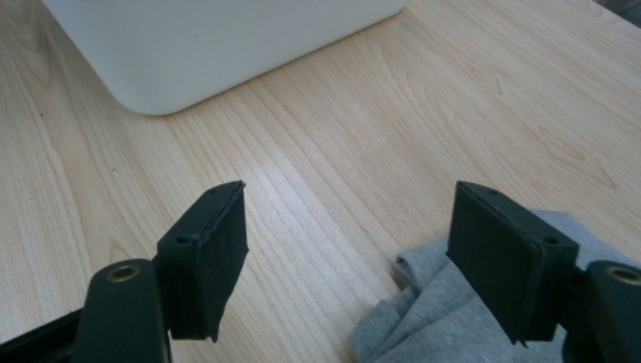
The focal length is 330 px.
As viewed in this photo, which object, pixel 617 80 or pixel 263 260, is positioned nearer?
pixel 263 260

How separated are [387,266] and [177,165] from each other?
142 mm

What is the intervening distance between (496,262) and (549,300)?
0.52 inches

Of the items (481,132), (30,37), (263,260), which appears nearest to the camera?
(263,260)

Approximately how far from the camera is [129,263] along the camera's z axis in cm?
6.7

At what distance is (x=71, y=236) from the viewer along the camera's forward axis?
7.09 inches

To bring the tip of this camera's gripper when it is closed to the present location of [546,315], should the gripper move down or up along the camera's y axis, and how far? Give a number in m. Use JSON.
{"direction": "down", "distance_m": 0.022}

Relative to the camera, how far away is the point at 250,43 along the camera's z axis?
0.706ft

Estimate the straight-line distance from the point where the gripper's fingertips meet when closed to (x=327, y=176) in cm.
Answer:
9.7

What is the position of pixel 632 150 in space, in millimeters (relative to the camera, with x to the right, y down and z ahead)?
(225, -22, 235)

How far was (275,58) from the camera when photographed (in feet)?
0.790

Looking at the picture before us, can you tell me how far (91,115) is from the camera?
8.74 inches

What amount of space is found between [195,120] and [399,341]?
0.183 m

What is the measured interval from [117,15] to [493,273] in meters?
0.186

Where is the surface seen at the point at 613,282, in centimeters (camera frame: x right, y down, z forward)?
(5.3, 1.8, 5.9)

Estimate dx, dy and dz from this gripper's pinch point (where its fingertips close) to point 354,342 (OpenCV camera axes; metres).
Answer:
(0.007, 0.065, 0.032)

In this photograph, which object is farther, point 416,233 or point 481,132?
point 481,132

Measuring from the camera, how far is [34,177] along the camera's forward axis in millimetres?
196

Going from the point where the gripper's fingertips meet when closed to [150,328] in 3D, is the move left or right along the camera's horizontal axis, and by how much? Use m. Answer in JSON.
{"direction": "left", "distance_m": 0.035}

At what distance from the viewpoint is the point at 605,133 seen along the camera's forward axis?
0.241 m

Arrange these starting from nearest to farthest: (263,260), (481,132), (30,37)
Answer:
(263,260), (481,132), (30,37)

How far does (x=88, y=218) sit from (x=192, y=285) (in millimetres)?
158

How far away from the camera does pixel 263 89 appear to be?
0.243 m

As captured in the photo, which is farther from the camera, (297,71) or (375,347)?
(297,71)

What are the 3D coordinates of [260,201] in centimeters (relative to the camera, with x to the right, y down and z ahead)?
(-3.5, 1.3, 19.7)

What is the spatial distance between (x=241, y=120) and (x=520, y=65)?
23.5 centimetres

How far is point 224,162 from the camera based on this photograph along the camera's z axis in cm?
21.0
